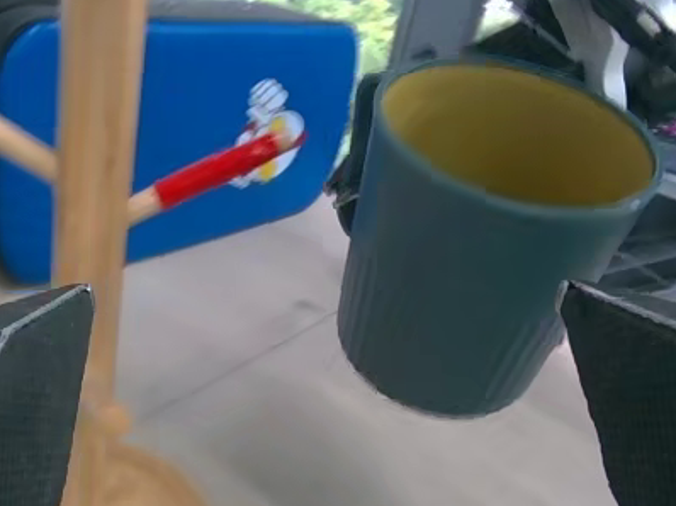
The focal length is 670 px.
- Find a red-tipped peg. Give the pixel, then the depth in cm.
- (216, 172), 21.3 cm
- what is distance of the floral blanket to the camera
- I can't answer that: there isn't a floral blanket in the photo.
